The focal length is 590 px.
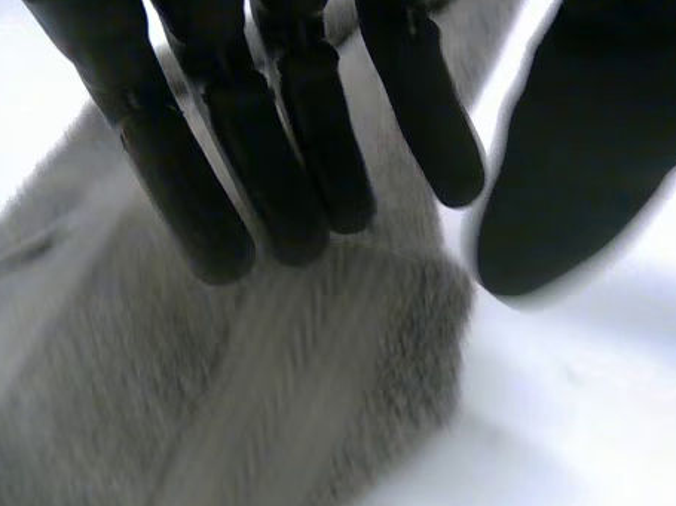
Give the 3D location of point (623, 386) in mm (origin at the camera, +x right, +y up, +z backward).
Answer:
(113, -53, -222)

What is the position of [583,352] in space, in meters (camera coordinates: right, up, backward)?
(0.101, -0.041, -0.232)

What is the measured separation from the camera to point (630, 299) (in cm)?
24.2

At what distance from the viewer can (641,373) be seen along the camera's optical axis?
224mm

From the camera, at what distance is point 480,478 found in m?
0.21

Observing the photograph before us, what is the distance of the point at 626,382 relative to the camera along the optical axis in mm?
223

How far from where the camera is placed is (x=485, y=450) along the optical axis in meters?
0.22

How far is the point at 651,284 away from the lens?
0.24 meters

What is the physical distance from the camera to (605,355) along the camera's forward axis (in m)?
0.23

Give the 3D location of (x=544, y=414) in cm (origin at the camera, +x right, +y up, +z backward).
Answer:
(8.1, -6.3, -22.1)

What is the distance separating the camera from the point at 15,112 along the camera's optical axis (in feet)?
1.65

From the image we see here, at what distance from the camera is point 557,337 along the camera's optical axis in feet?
0.78
